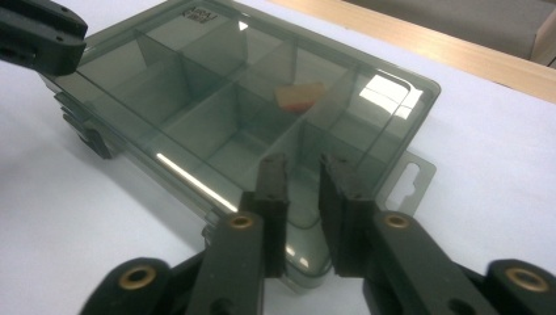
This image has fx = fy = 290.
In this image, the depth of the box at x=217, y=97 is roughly 16.4 cm.
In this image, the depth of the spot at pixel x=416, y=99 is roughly 15.8 cm.
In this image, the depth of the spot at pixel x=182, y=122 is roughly 15.1 cm.
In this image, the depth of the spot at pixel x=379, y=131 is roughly 14.4 cm.
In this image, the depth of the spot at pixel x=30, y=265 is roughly 14.4 cm.
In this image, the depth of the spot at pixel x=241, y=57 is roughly 23.9 cm.
